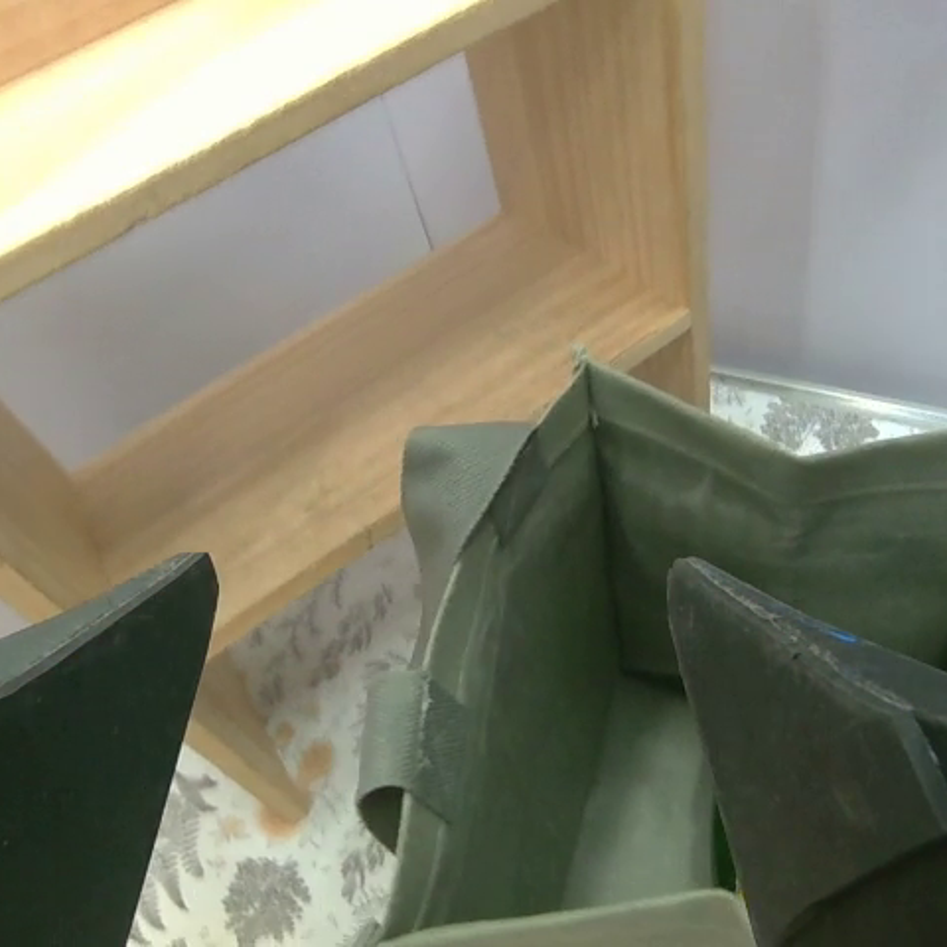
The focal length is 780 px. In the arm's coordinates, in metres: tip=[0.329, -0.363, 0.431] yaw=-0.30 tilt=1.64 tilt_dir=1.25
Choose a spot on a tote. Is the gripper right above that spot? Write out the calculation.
Tote: pixel (537, 780)
Spot straight below the gripper: (569, 879)
Offset right in the picture ≈ -0.019 m
Offset up in the picture ≈ 0.068 m
Picture right, in the arm's axes = (cos(yaw), sin(yaw)) = (cos(-0.30), sin(-0.30)) = (0.955, -0.296)
Picture up, in the arm's axes = (-sin(yaw), cos(yaw)) = (0.296, 0.955)
Move = offset right × picture right + offset up × picture up = -0.019 × (0.955, -0.296) + 0.068 × (0.296, 0.955) = (0.002, 0.071) m
Goal = tip + move = (0.329, -0.363) + (0.002, 0.071) = (0.331, -0.292) m
Length of the move = √(0.002² + 0.071²) = 0.071 m
Lined up (within 0.02 m)? 0.071 ≥ 0.02, so no
